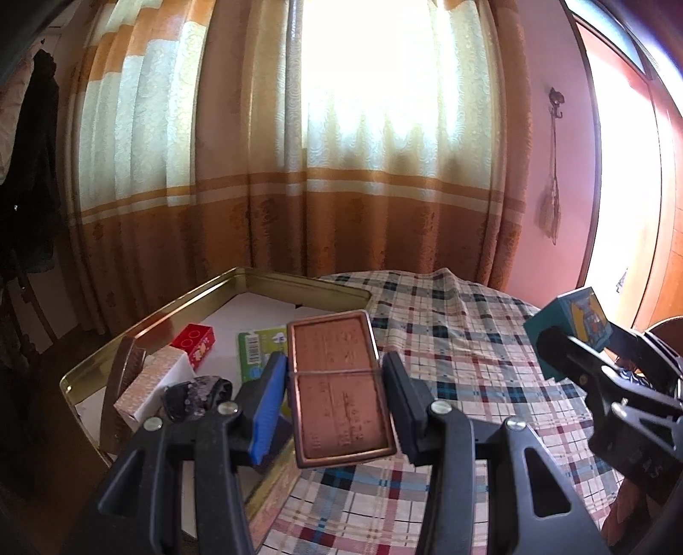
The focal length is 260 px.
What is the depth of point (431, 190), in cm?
60.8
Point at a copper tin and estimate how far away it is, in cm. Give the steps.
Position in the image: (340, 389)
Opposite edges: (289, 397), (382, 383)
Span in the image = sqrt((382 - 289)**2 + (397 - 383)**2) = 94 px
Real span ~ 4.0 cm
Distance from the camera = focal length * real span / span in the image = 260 * 4.0 / 94 = 11.1 cm
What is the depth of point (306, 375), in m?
0.111
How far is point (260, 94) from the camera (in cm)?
56.7
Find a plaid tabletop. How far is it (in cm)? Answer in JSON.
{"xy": [448, 342], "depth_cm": 30.0}
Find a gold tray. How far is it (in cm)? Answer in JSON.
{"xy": [273, 284], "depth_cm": 34.7}
